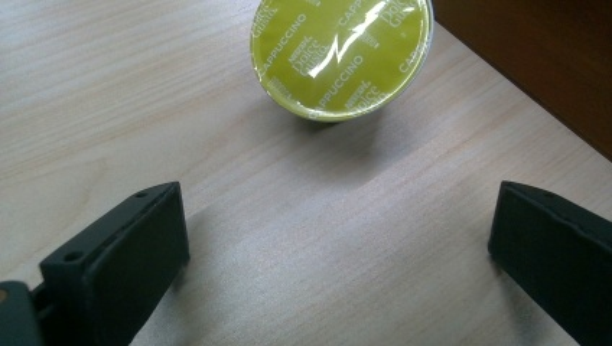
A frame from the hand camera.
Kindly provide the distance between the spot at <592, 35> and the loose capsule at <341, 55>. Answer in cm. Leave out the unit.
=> 8.1
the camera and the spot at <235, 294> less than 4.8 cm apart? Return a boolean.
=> false
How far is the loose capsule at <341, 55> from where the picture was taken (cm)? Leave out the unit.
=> 9.2
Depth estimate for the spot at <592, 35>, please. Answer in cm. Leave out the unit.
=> 9.8
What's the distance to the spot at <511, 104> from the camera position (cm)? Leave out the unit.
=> 12.7
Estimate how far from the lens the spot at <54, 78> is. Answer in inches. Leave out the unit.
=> 5.1
